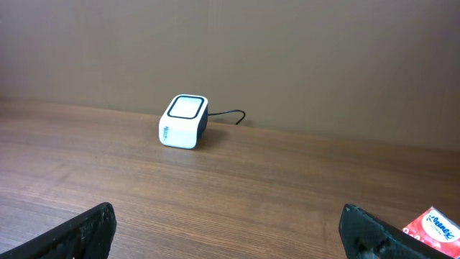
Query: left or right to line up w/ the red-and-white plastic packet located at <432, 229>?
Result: For the red-and-white plastic packet located at <432, 229>, it's right.
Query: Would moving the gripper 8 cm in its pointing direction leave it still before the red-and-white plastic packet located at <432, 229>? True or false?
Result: True.
